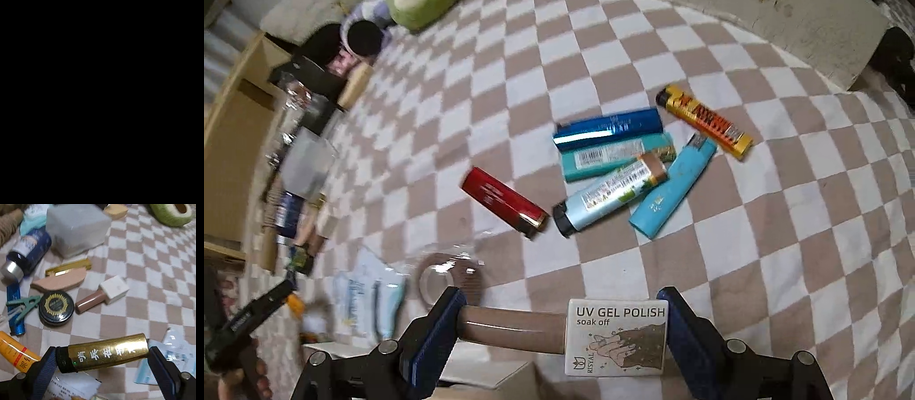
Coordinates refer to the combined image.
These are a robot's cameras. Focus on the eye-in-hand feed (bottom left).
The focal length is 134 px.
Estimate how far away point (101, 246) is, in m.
0.250
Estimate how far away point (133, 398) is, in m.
0.160
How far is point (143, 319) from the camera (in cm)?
21.0
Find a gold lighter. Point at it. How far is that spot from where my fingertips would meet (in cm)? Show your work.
Where the fingertips would meet: pixel (101, 347), depth ≈ 13.1 cm
Gold lighter: pixel (120, 348), depth ≈ 11.0 cm
Forward = object depth - fingertip depth = 11.0 - 13.1 = -2.1 cm
Right of the fingertips ≈ 1.6 cm
Down from the fingertips ≈ -0.5 cm
Distance = sqrt(forward^2 + right^2 + down^2) = sqrt((-2.1)^2 + 1.6^2 + (-0.5)^2) = 2.7 cm
